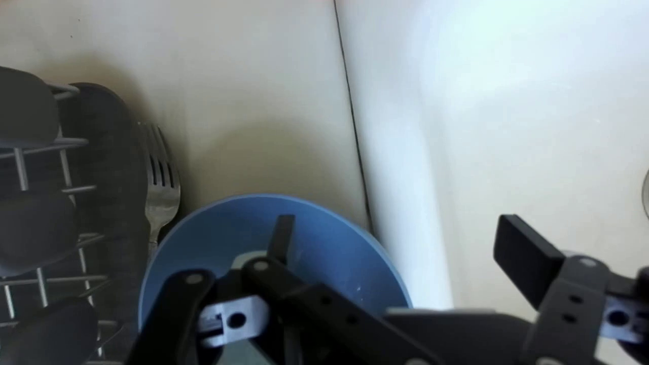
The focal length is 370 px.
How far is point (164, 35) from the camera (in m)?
0.277
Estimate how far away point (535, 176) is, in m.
0.401
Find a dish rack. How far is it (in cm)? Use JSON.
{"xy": [40, 280], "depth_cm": 26.2}
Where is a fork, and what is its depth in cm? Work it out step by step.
Pixel: (163, 190)
Edges: (148, 187), (180, 185)
Size in the image = sqrt((180 - 148)^2 + (187 - 185)^2) = 32 px
True size ≈ 2.4 cm
Depth = focal length * true size / size in the image = 370 * 2.4 / 32 = 27.8 cm
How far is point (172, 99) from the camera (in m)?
0.281
